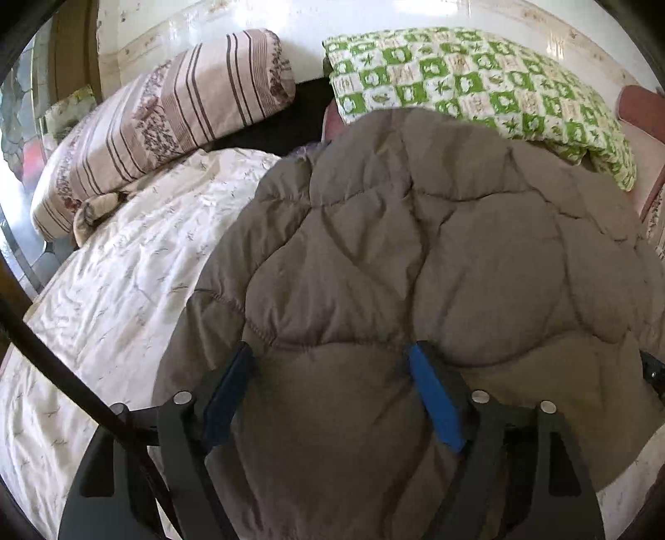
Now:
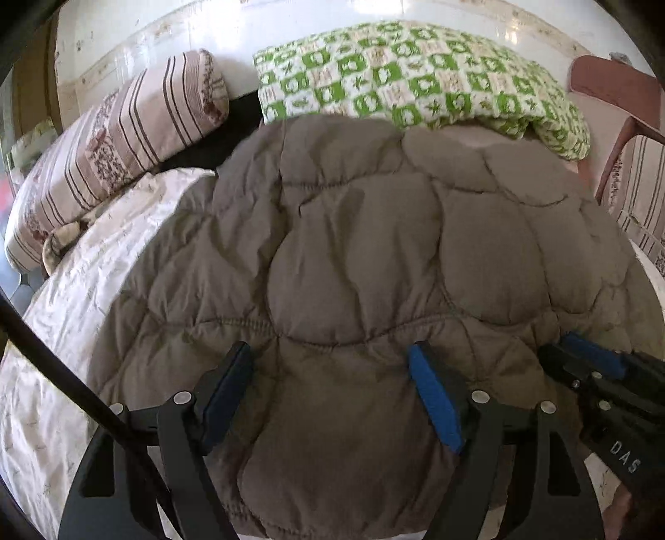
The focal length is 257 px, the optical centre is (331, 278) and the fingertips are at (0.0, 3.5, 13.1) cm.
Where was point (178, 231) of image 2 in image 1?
[272, 222]
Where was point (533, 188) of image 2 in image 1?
[609, 221]
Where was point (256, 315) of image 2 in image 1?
[400, 339]
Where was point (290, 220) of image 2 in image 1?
[429, 236]
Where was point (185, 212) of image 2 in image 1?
[273, 198]
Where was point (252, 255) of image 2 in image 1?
[400, 272]
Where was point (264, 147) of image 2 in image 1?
[382, 141]
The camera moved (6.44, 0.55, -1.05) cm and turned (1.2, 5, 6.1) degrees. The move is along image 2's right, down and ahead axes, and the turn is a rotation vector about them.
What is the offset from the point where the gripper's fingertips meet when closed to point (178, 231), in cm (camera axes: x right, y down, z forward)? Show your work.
Same point in image 1: (272, 222)
Lens distortion: too large to triangulate
Depth ≈ 17.0 cm
Right of the camera ≈ -11.7 cm
Down from the camera ≈ -3.6 cm
Offset = (right, down, depth) − fingertips = (-11.7, -3.6, 17.0) − (0.0, 3.5, 13.1) = (-11.7, -7.1, 3.9) cm
Between the fingers? no
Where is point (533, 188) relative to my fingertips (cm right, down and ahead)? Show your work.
Same point in image 1: (609, 221)
Lens distortion: too large to triangulate
Depth ≈ 16.5 cm
Right of the camera ≈ 17.9 cm
Down from the camera ≈ -7.9 cm
Offset = (right, down, depth) − fingertips = (17.9, -7.9, 16.5) − (0.0, 3.5, 13.1) = (17.9, -11.4, 3.4) cm
Between the fingers? no
